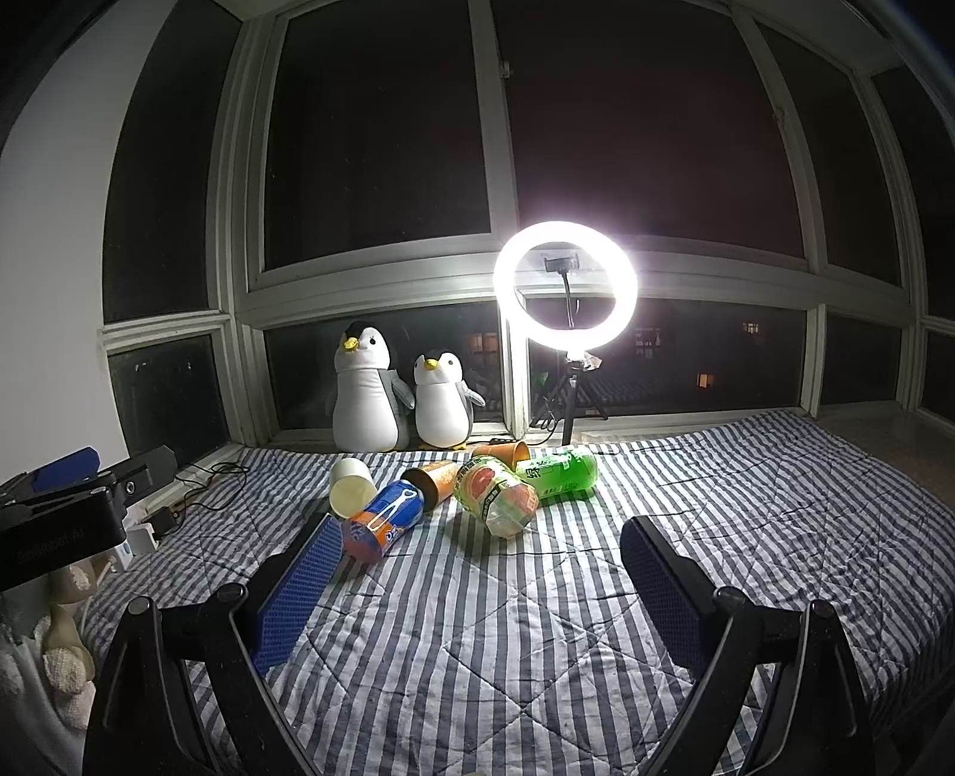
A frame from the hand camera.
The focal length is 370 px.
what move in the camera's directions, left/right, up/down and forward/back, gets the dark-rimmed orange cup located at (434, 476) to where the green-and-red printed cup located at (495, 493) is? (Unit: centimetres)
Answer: 8.5 right / 0.8 down / 7.7 back
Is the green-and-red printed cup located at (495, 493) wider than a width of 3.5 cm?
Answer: yes
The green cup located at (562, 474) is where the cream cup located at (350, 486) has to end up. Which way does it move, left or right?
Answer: right
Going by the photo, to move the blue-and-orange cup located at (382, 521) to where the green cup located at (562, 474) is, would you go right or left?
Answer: right
